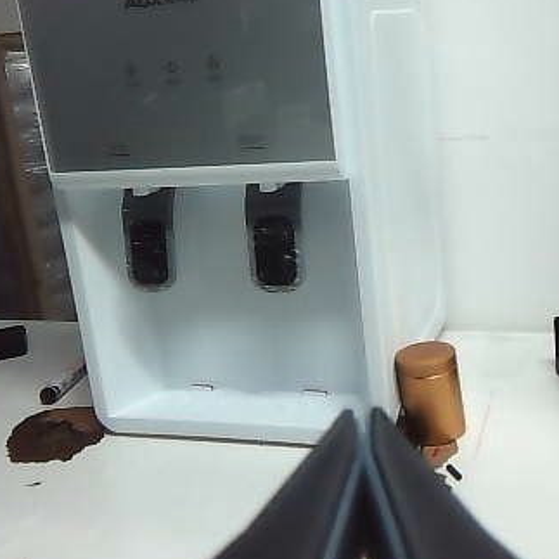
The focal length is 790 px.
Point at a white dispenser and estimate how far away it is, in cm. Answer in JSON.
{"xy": [227, 56], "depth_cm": 52.4}
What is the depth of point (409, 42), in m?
0.653
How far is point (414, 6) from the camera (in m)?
0.675
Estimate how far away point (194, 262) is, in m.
0.622
